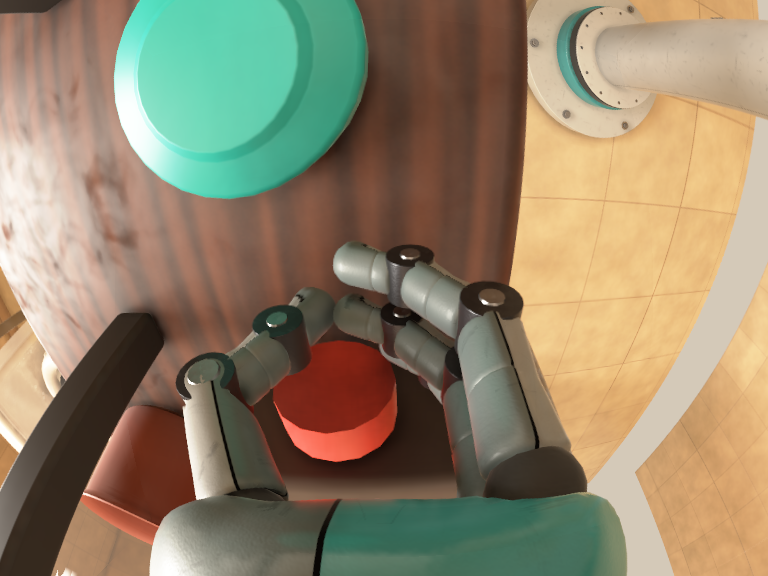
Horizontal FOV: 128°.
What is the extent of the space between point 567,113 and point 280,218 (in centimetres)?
92.3

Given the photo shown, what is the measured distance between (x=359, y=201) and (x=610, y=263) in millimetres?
1249

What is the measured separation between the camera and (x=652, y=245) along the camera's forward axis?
1.02 m

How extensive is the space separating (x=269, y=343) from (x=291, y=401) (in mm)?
37

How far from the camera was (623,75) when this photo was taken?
0.54 metres

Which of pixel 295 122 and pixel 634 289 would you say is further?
pixel 634 289

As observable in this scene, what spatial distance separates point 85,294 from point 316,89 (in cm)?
20.8

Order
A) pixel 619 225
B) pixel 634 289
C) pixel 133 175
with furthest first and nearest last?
pixel 634 289
pixel 619 225
pixel 133 175

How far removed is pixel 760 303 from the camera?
3.634ft

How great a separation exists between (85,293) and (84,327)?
0.04m

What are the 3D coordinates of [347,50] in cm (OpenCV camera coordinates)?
(-1.1, -7.4, 8.8)

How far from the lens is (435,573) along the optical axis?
2.5 cm

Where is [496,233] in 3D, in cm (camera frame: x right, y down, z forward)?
(5.3, -2.6, 15.3)

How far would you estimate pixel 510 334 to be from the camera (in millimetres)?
64

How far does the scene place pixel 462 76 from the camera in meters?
0.12

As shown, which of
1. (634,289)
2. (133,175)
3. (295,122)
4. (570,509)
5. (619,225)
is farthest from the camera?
(634,289)

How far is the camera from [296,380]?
0.419 ft

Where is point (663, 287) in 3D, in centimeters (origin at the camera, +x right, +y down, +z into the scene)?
(119.5, -0.2, 112.6)

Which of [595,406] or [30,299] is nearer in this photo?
[30,299]

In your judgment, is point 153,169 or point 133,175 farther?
point 133,175

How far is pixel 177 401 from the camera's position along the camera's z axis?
225 millimetres

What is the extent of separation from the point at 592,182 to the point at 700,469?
2312mm

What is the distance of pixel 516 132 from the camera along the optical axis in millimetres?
129
